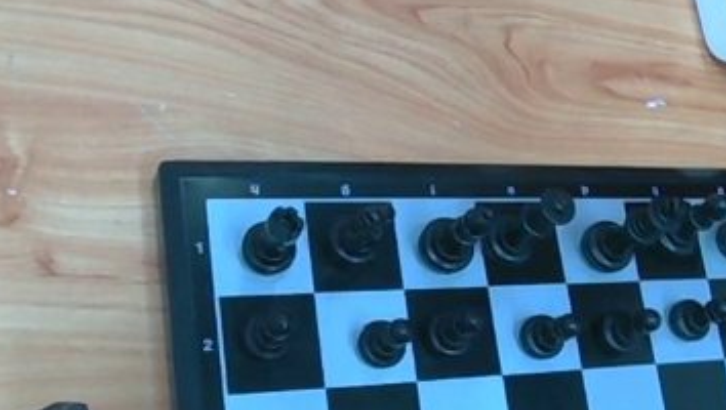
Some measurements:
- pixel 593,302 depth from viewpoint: 32.0 centimetres.
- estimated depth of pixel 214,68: 32.4 centimetres.
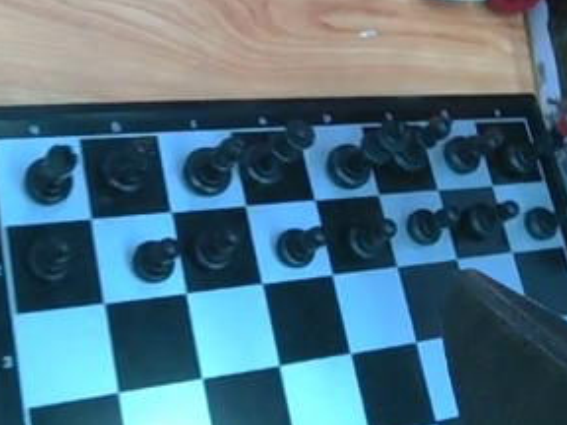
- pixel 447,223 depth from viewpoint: 36.1 centimetres.
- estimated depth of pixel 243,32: 38.2 centimetres.
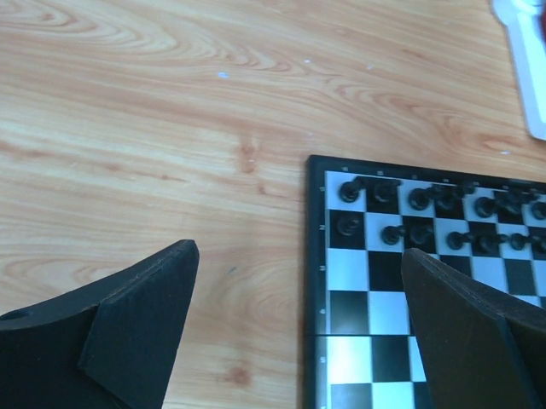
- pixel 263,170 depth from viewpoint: 30.8 centimetres.
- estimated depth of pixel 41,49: 30.6 centimetres.
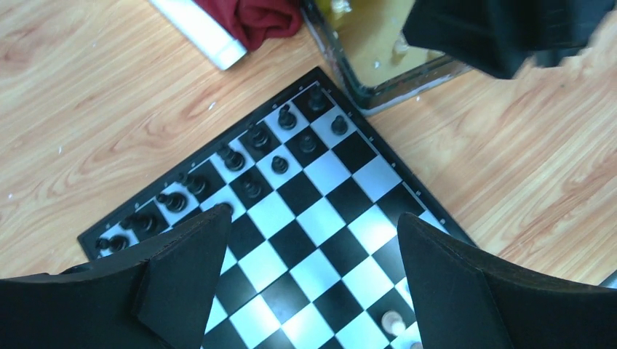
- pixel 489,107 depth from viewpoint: 31.0 centimetres.
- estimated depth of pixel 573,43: 11.4 centimetres.
